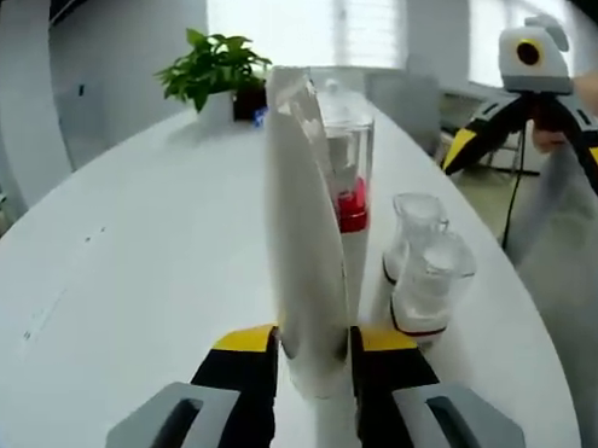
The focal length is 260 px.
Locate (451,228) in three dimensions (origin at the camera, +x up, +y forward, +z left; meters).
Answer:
(-0.007, 0.292, -0.198)

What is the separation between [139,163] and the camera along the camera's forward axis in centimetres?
61.3

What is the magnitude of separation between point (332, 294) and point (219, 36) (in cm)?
99.1

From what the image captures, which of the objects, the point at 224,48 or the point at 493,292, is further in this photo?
the point at 224,48

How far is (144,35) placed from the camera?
1584 millimetres

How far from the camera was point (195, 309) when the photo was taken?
0.221 meters

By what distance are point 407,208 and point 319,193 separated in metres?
0.070

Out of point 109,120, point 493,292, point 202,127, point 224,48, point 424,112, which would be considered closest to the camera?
point 493,292

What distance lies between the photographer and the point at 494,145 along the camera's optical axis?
0.179 m

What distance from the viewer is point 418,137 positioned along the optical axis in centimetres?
141.5

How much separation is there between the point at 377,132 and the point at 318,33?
1698mm

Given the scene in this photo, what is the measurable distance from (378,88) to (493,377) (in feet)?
4.929

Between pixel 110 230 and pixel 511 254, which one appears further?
pixel 110 230

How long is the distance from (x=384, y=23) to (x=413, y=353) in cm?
241.2

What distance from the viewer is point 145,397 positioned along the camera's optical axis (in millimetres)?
142

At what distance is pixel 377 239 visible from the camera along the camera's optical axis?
288mm

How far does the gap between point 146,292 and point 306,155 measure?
258 millimetres

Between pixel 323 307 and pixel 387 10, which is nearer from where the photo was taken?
pixel 323 307

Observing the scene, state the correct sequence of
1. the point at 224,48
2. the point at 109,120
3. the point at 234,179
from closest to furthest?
the point at 234,179 → the point at 224,48 → the point at 109,120

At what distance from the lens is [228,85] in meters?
0.686

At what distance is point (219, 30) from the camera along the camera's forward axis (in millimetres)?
1670

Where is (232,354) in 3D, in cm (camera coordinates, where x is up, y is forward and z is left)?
(-4.8, 8.4, 2.5)

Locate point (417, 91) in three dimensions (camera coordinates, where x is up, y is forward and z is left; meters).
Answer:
(0.795, 1.267, -0.705)
